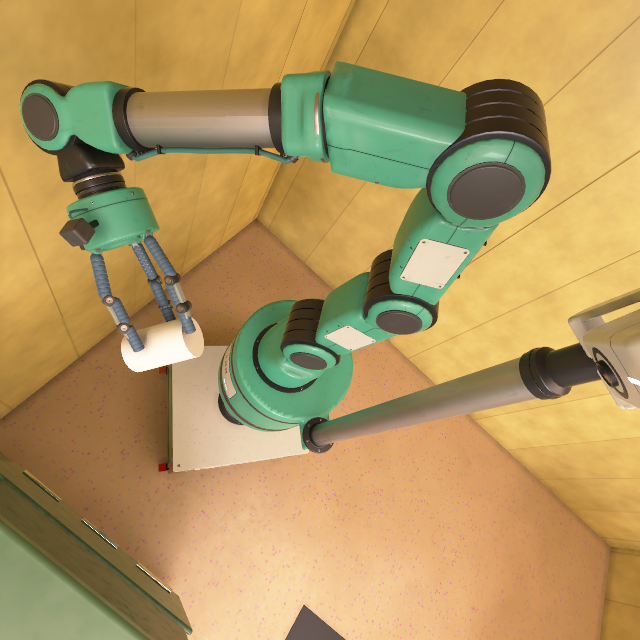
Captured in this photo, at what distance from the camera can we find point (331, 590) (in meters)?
1.736

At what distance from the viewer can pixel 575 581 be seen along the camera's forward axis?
2322mm

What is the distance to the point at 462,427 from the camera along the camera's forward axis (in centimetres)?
240.0

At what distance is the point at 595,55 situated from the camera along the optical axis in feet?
3.472

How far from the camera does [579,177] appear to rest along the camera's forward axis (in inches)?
49.94

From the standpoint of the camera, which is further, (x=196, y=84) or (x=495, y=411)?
(x=495, y=411)

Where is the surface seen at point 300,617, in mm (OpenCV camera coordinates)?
(-85, 1290, 1640)

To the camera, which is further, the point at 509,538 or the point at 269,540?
the point at 509,538

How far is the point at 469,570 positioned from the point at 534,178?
2.343 m

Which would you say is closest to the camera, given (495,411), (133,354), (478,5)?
(133,354)

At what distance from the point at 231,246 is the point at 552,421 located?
204.7cm

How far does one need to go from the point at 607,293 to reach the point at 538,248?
309 millimetres

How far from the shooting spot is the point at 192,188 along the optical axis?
1341 mm

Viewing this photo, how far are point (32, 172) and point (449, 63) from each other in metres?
1.255

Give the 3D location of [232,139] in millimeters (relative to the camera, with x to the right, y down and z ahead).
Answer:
(-98, -202, 423)

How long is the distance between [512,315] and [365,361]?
2.792ft

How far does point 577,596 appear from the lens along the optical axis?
2288mm

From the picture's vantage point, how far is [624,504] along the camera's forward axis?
86.74 inches

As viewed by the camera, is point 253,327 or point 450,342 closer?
point 253,327

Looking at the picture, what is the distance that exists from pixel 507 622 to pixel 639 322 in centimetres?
252.3

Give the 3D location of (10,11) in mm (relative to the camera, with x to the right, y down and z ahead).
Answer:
(-420, -419, 514)

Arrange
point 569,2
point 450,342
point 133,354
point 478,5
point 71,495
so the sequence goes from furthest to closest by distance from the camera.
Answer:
point 450,342 > point 71,495 > point 478,5 > point 569,2 > point 133,354

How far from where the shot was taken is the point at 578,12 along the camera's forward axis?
102.2cm
